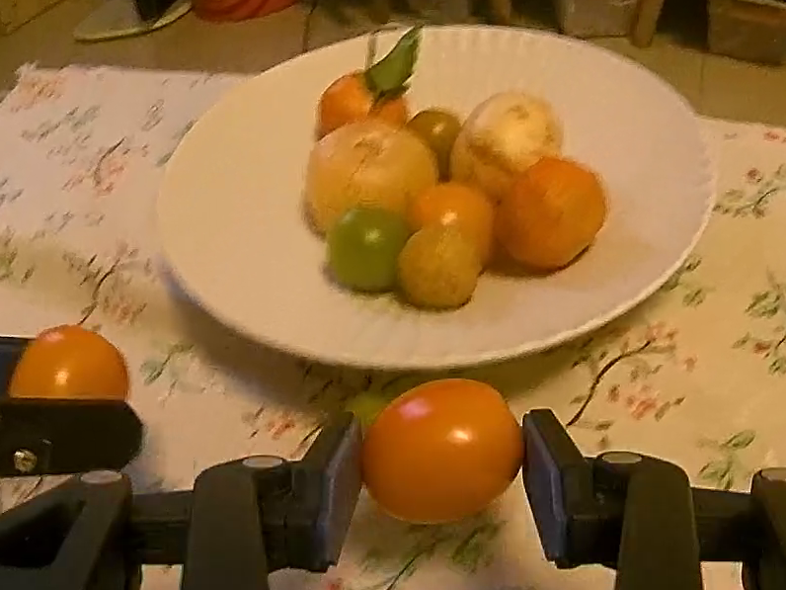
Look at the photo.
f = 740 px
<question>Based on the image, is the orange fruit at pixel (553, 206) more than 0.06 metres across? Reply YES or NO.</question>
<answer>NO</answer>
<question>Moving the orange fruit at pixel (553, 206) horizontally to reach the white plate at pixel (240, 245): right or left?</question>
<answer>left</answer>
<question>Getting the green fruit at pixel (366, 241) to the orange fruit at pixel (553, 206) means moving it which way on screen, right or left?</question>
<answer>right</answer>
